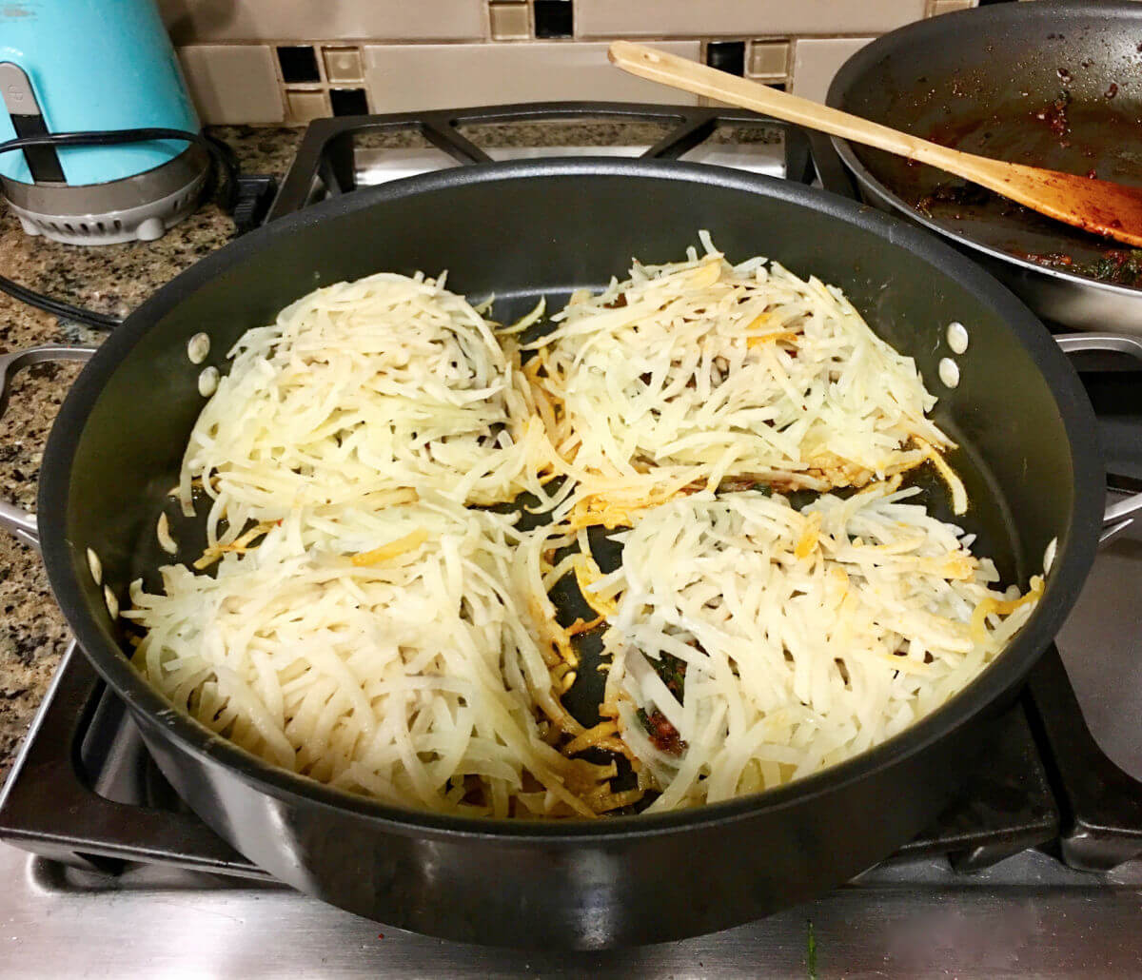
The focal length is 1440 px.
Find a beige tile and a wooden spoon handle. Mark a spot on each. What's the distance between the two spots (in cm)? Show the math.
Beige tile: at (506, 75), depth ~ 67.7 cm
Wooden spoon handle: at (777, 103), depth ~ 57.1 cm
Offset across the image ~ 12.0 cm
Depth offset = 67.7 - 57.1 = 10.6 cm
Distance = sqrt(offset across the image**2 + depth offset**2) = sqrt(12.0**2 + 10.6**2) = 16.0 cm
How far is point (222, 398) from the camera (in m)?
0.540
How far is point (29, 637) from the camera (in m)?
0.489
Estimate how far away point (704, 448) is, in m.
0.552
